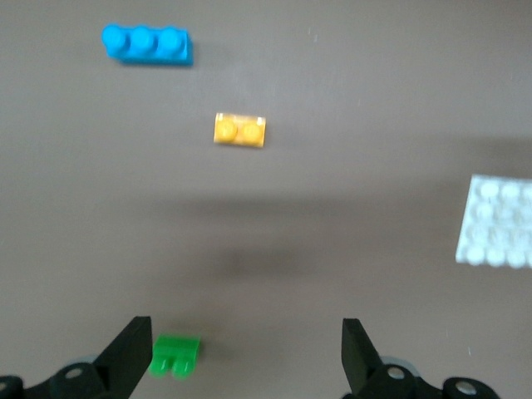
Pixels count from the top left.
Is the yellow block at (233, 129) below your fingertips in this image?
No.

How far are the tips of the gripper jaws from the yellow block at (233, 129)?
About 272 mm.

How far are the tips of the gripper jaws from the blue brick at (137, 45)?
About 342 mm.

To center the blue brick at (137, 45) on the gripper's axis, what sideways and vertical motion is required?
139 mm to the left; 223 mm up.

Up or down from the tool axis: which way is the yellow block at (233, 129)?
Up.

